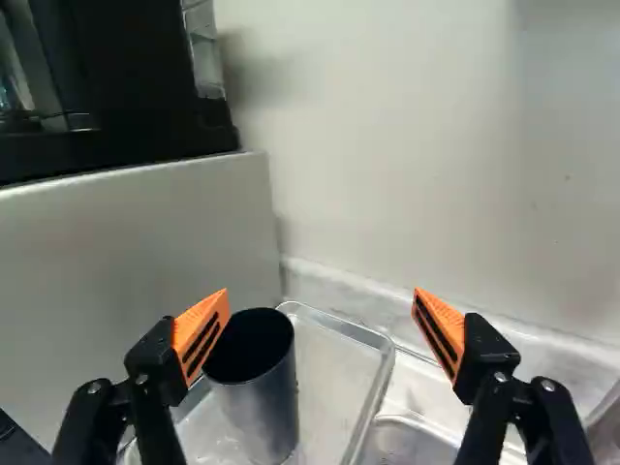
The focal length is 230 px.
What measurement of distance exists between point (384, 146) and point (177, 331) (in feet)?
1.090

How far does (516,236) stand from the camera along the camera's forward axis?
0.985 feet

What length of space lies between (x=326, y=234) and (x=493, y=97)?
306 millimetres

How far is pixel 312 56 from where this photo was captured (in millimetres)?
340

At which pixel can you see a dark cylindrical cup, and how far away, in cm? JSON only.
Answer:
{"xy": [267, 397], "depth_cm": 20.4}

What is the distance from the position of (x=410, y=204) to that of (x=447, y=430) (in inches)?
12.10

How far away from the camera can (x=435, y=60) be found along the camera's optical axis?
0.894 feet

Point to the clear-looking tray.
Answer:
(379, 354)

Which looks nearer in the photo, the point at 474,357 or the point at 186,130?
the point at 474,357

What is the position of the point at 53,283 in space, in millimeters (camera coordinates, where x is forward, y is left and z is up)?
(182, 215, -34)

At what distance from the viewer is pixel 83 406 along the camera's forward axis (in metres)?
0.092

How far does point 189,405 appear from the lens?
1.046 feet

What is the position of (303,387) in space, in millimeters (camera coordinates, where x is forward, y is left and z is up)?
(352, 23, -221)

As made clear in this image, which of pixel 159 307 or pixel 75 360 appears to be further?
pixel 159 307

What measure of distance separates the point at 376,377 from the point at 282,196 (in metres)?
0.359

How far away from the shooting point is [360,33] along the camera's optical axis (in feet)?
0.982

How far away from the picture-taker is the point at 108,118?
0.215m

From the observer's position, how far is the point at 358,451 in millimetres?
254

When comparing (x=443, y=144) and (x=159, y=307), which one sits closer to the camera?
(x=159, y=307)
